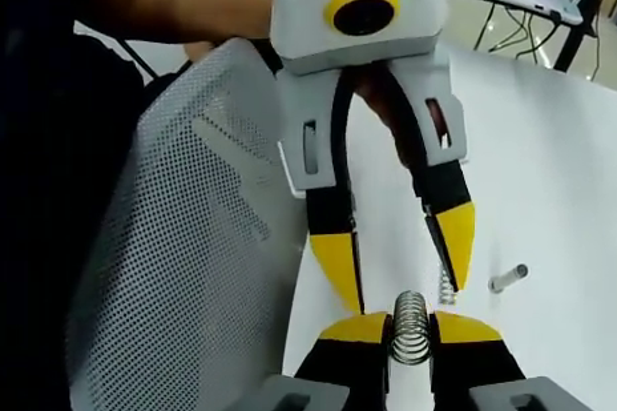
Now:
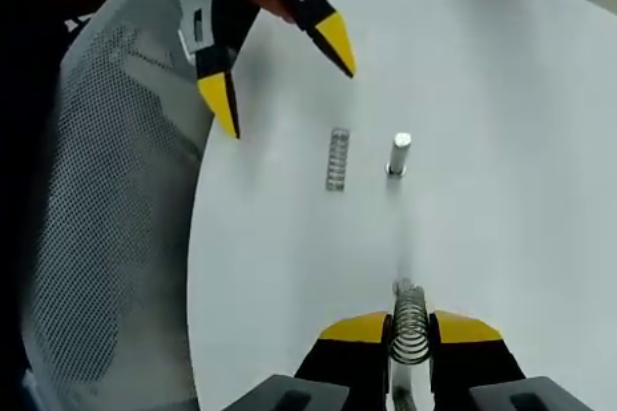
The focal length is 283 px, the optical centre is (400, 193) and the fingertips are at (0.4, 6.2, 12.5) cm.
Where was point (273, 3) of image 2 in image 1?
[386, 121]
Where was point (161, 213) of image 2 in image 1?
[253, 306]
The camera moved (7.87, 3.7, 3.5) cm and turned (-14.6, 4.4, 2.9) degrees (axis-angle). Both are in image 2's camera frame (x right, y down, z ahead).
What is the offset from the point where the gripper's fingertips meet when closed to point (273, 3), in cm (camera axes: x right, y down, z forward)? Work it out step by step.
In image 1: (386, 121)
Lens distortion: too large to triangulate
Depth: about 17.2 cm
Right of the camera: about -10.2 cm
Down from the camera: about -15.3 cm
From the fingertips = (right, down, depth) - fingertips = (-10.2, -15.3, 17.2) - (0.4, 6.2, 12.5) = (-10.6, -21.5, 4.7) cm
Between the fingers? no
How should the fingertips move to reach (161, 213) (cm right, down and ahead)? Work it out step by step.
In image 1: (253, 306)
Lens distortion: too large to triangulate
Depth: about 20.1 cm
Right of the camera: about -23.2 cm
Down from the camera: about 1.9 cm
From the fingertips = (right, down, depth) - fingertips = (-23.2, 1.9, 20.1) - (0.4, 6.2, 12.5) = (-23.6, -4.3, 7.6) cm
Between the fingers? no
